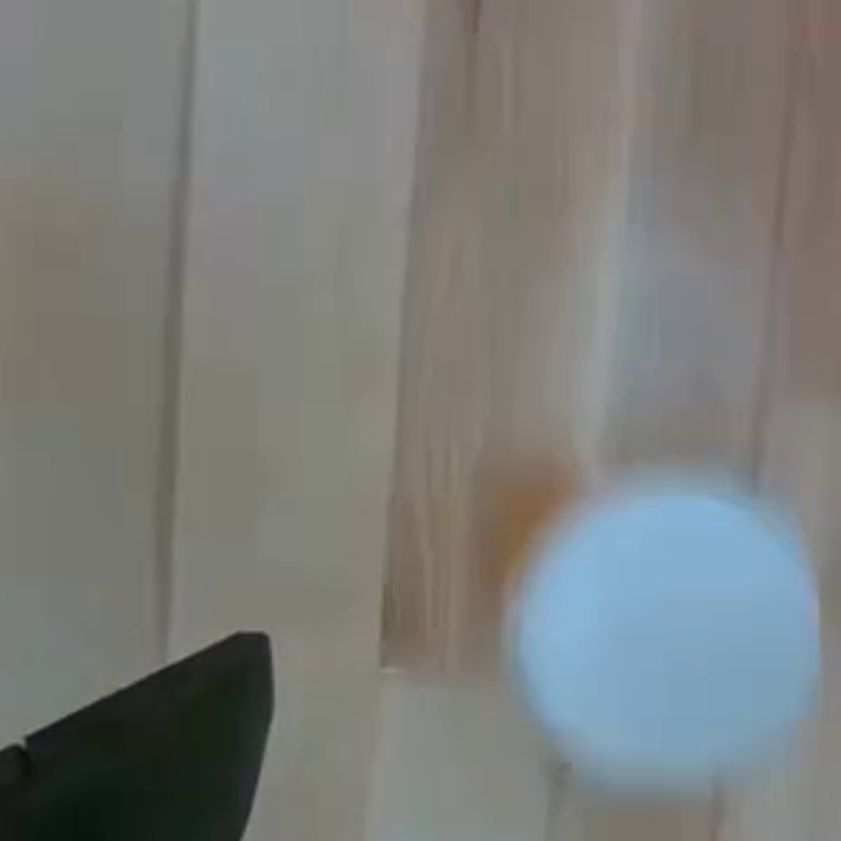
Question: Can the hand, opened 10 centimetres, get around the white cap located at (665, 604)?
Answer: Yes

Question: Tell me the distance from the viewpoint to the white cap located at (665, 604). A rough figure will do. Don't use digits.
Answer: Thirteen centimetres

